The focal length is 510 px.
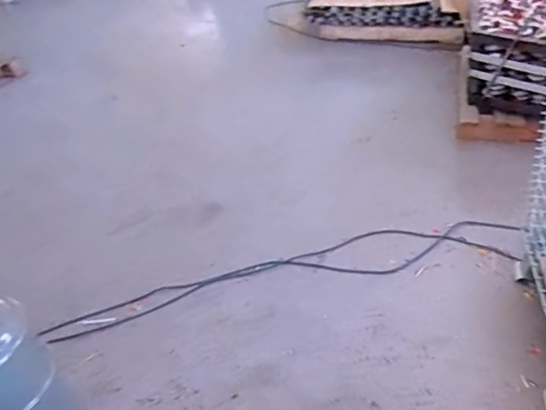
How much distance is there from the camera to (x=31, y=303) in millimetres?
1642

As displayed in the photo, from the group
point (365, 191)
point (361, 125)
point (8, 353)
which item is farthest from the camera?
point (361, 125)

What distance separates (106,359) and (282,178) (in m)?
0.930

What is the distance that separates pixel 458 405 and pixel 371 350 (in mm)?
256

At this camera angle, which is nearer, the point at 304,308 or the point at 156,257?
the point at 304,308

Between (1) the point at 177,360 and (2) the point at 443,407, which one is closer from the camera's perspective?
(2) the point at 443,407

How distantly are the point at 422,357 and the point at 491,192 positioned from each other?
3.219 ft

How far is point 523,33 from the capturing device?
1762 mm

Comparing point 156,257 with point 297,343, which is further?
point 156,257

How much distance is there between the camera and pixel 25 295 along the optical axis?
1.658 meters

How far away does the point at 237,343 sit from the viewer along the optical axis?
133.4cm

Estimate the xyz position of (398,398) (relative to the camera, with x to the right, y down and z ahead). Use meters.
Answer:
(0.287, 0.444, 1.116)

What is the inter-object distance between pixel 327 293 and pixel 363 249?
210 millimetres

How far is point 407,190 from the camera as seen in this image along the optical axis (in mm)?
1902

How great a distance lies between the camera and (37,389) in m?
1.051

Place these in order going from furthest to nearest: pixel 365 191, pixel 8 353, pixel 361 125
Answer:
1. pixel 361 125
2. pixel 365 191
3. pixel 8 353

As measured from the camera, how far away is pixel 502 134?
198.1cm

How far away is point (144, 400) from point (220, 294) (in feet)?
1.167

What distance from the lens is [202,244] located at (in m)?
1.839

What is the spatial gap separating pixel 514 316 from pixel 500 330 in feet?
0.191

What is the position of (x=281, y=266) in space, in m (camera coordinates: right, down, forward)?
(0.033, 0.188, 1.561)

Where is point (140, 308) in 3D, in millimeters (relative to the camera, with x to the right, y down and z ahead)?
(-368, 299, 1547)

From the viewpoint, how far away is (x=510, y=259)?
1.399 m
